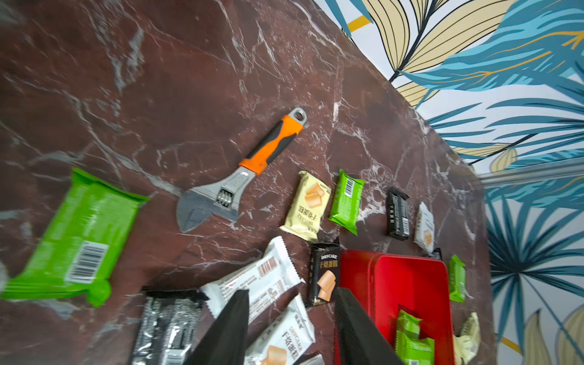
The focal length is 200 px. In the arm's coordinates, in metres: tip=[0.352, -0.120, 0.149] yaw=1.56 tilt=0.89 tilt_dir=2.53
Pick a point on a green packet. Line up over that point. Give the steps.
Green packet: pixel (71, 262)
Where the gripper would land: (214, 263)
Error right in the image ≈ -0.099 m
Error up in the image ≈ 0.008 m
Image right, in the arm's axes = (cos(yaw), sin(yaw)) = (cos(1.56), sin(1.56)) = (0.011, 1.000)
Image up, in the arm's axes = (-sin(yaw), cos(yaw)) = (-1.000, 0.011)
Move = error right × image right + error up × image up = -0.099 × (0.011, 1.000) + 0.008 × (-1.000, 0.011) = (-0.009, -0.099) m
Goal = tip + move = (0.352, -0.120) + (-0.009, -0.099) = (0.343, -0.219) m
Distance to move = √((-0.009)² + (-0.099)²) = 0.099 m
Lined up already (within 0.02 m)? 0.099 ≥ 0.02, so no
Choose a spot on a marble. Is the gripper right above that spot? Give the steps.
Marble: pixel (147, 90)
Where the gripper would land: (214, 263)
Error right in the image ≈ -0.075 m
Error up in the image ≈ 0.152 m
Image right, in the arm's axes = (cos(yaw), sin(yaw)) = (cos(1.56), sin(1.56)) = (0.011, 1.000)
Image up, in the arm's axes = (-sin(yaw), cos(yaw)) = (-1.000, 0.011)
Move = error right × image right + error up × image up = -0.075 × (0.011, 1.000) + 0.152 × (-1.000, 0.011) = (-0.153, -0.073) m
Goal = tip + move = (0.352, -0.120) + (-0.153, -0.073) = (0.199, -0.193) m
Distance to move = √((-0.153)² + (-0.073)²) = 0.170 m
Lined up (within 0.02 m)? 0.170 ≥ 0.02, so no
